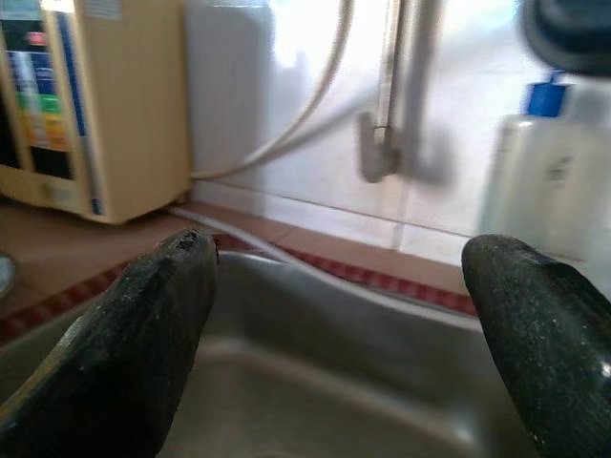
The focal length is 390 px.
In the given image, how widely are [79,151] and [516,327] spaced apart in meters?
0.46

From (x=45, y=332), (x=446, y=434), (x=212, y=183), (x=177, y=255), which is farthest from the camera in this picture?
(x=212, y=183)

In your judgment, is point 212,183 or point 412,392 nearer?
point 412,392

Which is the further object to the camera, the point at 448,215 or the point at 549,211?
the point at 448,215

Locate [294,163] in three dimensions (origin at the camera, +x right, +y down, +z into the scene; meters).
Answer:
(-0.013, -0.077, 0.497)

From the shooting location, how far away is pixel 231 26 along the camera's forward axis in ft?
1.57

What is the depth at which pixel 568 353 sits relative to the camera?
6.2 cm

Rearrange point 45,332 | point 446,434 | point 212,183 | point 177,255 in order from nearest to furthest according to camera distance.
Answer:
point 177,255
point 45,332
point 446,434
point 212,183

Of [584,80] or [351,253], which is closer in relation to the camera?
[584,80]

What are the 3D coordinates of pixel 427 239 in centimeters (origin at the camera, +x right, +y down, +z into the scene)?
(14.5, 1.9, 45.2)

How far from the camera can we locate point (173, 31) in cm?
47.4

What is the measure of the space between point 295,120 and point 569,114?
0.28 metres

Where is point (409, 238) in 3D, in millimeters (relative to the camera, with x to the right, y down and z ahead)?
(126, 18, 461)

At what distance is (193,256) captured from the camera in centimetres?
8.5

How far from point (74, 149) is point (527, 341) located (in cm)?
46.4

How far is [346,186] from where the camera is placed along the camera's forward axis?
47.6 centimetres

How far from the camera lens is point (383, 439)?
1.326ft

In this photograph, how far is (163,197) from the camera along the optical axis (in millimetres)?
503

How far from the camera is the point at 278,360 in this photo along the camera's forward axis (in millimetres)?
476

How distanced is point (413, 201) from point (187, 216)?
29.6 centimetres

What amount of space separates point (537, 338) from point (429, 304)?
326 millimetres

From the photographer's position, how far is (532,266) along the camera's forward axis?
7.7 cm
